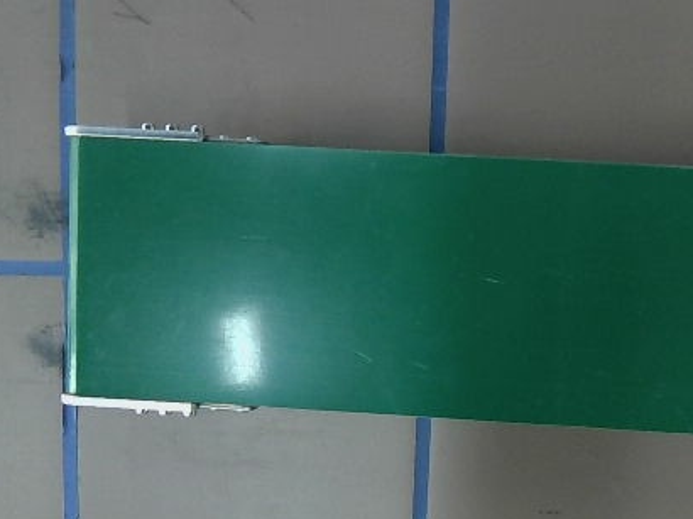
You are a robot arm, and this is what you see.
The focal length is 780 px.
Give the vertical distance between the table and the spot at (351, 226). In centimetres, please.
About 7.1 centimeters.
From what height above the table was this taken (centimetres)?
About 51.9 centimeters.
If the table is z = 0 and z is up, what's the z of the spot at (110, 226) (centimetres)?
About 7.0 centimeters.
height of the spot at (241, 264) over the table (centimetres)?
About 7.1 centimeters.
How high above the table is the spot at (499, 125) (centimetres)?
About 0.0 centimeters.
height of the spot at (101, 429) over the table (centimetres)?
About 0.0 centimeters.
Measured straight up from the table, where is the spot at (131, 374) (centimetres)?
About 7.0 centimeters.
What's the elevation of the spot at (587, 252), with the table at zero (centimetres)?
About 7.2 centimeters.
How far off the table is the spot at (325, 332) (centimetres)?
About 7.1 centimeters.
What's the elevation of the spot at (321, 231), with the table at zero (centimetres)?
About 7.1 centimeters.
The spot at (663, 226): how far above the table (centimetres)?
About 7.2 centimeters.
